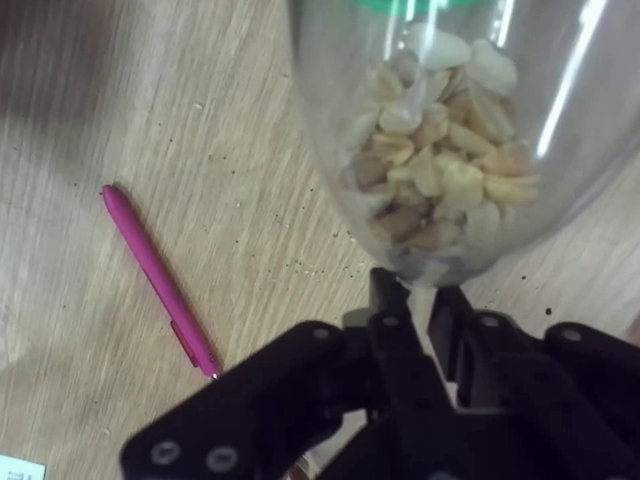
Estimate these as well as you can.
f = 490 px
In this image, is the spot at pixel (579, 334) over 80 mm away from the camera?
Yes

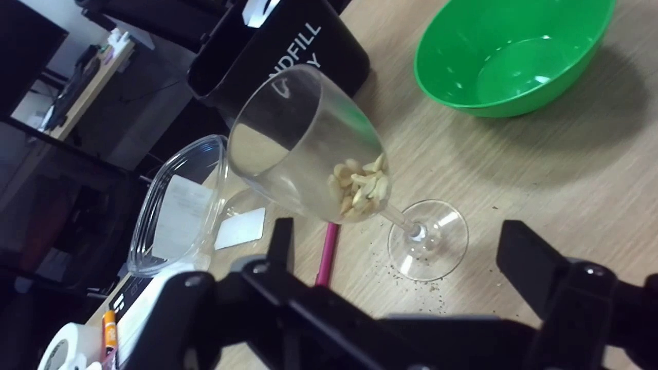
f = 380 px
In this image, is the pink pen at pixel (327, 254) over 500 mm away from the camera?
No

